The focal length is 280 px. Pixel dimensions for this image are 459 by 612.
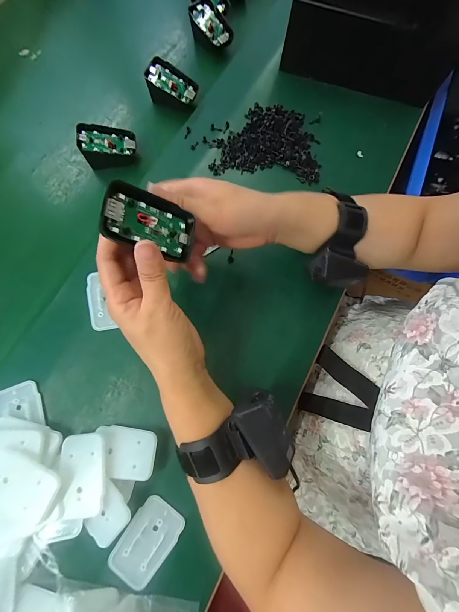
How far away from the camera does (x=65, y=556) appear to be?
0.798ft

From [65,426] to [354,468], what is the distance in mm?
311

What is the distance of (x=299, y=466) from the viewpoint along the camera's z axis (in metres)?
0.381

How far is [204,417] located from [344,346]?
0.743ft

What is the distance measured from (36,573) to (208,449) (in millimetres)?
195

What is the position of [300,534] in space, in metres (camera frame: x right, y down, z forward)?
(0.056, 0.183, 0.222)

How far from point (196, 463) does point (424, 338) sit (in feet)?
0.691

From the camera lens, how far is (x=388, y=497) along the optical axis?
17.9 centimetres

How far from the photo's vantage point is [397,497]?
17.2cm

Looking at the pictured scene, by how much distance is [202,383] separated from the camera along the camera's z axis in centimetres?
22.8

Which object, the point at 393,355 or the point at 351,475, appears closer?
the point at 393,355

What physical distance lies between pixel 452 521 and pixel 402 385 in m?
0.094

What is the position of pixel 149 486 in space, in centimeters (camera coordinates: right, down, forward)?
(-7.8, 17.8, 27.3)

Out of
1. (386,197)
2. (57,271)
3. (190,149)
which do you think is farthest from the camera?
(57,271)

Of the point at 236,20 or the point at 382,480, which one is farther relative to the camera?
the point at 236,20

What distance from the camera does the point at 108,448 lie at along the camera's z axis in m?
0.274

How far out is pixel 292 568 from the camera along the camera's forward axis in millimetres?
197

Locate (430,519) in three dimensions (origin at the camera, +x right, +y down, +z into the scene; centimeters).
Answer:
(10.7, 11.4, 14.8)

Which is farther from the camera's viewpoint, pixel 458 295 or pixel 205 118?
pixel 205 118

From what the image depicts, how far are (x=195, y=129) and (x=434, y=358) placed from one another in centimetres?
39.1

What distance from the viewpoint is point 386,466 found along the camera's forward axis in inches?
7.40

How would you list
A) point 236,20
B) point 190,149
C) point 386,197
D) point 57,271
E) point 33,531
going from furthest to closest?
point 57,271, point 236,20, point 190,149, point 386,197, point 33,531

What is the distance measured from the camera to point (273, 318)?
334mm
